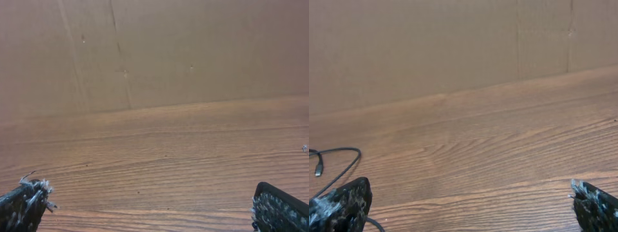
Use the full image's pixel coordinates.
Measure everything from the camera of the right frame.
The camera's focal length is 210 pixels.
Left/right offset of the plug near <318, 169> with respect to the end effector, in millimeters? That's 299 mm to the left.
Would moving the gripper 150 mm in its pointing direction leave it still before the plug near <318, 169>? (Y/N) Y
